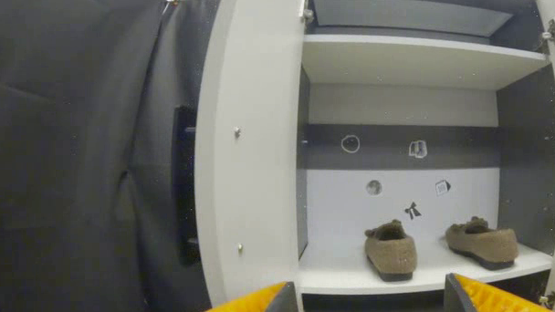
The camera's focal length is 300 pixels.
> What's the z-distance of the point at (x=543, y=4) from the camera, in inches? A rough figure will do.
13 inches
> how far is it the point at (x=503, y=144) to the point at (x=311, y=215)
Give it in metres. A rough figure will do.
0.54 metres
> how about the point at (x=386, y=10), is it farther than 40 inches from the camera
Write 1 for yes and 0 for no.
0
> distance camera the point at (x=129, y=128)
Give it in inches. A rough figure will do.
42 inches
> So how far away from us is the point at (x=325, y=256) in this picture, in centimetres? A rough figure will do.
58 centimetres
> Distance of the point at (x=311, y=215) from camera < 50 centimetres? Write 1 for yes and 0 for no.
0
